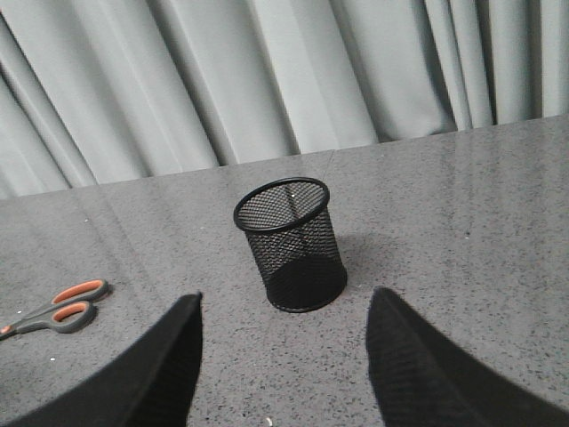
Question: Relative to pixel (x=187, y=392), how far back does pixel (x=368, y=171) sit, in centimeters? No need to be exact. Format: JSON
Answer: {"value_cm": 50}

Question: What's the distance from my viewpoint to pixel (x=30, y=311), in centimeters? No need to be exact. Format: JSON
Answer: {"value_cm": 54}

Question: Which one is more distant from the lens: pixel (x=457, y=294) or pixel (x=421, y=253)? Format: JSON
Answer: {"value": "pixel (x=421, y=253)"}

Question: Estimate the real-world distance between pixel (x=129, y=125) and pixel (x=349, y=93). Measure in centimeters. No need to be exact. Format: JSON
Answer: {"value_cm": 41}

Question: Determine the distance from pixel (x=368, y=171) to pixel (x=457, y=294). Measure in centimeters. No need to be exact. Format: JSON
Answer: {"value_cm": 26}

